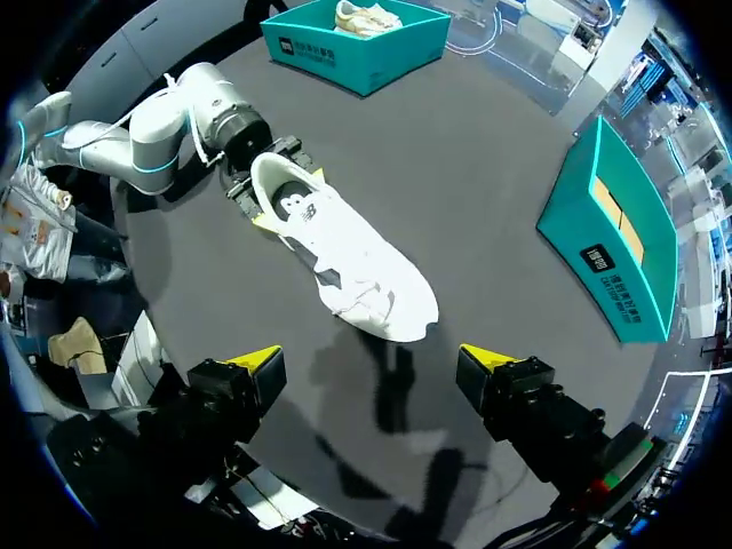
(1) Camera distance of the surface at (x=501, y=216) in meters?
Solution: About 0.349 m.
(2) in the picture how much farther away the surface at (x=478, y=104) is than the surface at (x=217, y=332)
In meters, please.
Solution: About 0.091 m.
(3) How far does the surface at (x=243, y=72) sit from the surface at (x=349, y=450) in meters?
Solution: About 0.905 m.
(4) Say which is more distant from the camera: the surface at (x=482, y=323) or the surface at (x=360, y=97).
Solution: The surface at (x=360, y=97).
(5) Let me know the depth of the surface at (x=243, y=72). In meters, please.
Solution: About 0.459 m.
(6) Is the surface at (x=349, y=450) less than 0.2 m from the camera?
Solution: No.
